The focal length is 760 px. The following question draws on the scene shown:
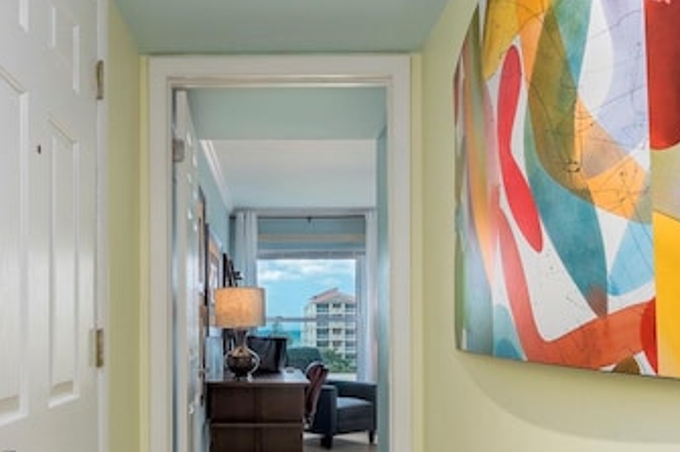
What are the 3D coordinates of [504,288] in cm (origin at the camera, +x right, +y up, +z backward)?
(36, -14, -169)

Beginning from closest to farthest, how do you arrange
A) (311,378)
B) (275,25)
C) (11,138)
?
(11,138) → (275,25) → (311,378)

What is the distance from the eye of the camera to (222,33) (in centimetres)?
265

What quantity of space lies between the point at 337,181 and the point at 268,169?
80 cm

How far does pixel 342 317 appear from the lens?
8638mm

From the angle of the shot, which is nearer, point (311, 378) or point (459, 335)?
point (459, 335)

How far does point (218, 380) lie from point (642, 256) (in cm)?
437

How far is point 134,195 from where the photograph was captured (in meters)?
2.66

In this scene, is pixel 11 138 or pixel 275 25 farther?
pixel 275 25

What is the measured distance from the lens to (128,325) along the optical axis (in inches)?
98.1

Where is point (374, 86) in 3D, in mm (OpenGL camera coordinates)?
(123, 523, -2939)

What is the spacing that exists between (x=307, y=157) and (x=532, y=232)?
451 cm

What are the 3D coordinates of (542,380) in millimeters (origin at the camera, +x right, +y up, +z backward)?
(401, -310, -1530)

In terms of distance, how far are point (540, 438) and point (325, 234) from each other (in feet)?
22.6

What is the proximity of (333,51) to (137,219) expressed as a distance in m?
0.95

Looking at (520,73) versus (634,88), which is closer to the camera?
(634,88)

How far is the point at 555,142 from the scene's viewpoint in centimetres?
140

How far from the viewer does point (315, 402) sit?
648cm

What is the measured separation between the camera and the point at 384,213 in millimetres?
3359

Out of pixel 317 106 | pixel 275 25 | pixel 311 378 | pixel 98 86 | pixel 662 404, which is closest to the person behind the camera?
pixel 662 404

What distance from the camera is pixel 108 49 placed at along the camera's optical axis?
7.39 feet

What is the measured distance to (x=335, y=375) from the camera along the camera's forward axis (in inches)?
338

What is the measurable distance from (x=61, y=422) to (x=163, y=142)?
1337 mm
